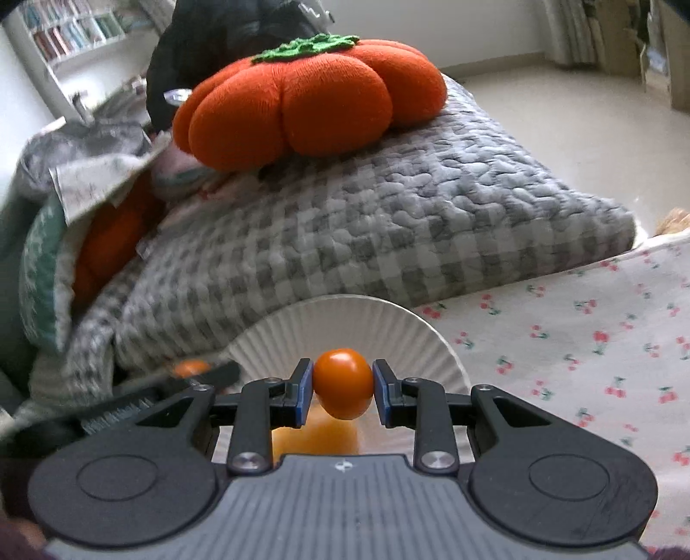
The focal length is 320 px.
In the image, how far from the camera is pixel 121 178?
0.42 m

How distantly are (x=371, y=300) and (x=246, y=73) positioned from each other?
0.967 feet

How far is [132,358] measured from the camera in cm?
34.5

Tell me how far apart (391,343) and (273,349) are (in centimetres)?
9.6

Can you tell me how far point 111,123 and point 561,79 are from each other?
83.60 inches

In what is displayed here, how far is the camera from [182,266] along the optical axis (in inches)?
13.18

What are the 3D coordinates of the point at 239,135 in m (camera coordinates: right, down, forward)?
(-0.105, -0.160, 0.287)

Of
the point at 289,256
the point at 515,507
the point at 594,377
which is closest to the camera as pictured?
the point at 515,507

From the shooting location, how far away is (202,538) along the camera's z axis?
3.5 centimetres

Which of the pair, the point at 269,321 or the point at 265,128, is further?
the point at 265,128

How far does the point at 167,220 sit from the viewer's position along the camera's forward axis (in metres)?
0.44

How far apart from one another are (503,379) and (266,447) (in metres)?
0.18

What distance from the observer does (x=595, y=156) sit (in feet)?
2.54

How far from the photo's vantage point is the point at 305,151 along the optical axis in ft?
1.01

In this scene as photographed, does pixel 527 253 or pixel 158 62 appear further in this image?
pixel 158 62

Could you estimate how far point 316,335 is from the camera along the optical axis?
23.5 cm

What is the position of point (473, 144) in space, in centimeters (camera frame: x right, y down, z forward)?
(12.3, -13.9, 25.9)

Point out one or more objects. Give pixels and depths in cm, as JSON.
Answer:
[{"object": "plate", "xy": [345, 321], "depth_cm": 22.6}, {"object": "orange pumpkin cushion", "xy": [311, 94], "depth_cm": 26.4}, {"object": "white cherry-print cloth", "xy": [582, 336], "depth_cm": 17.4}]
